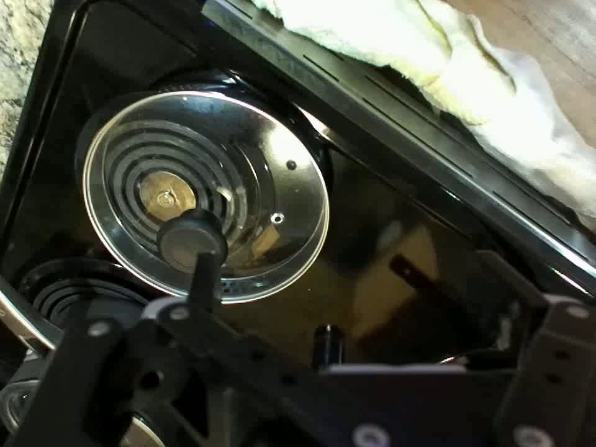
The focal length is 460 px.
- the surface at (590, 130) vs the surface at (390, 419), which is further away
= surface at (590, 130)
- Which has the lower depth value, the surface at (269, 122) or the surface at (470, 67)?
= surface at (269, 122)
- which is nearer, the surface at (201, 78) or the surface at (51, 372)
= surface at (51, 372)
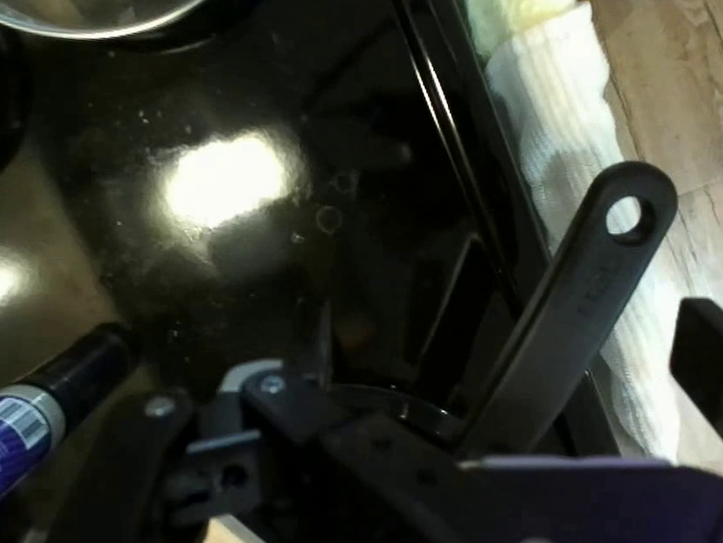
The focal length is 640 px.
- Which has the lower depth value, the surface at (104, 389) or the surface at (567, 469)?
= surface at (567, 469)
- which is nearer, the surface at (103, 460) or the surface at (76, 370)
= surface at (103, 460)
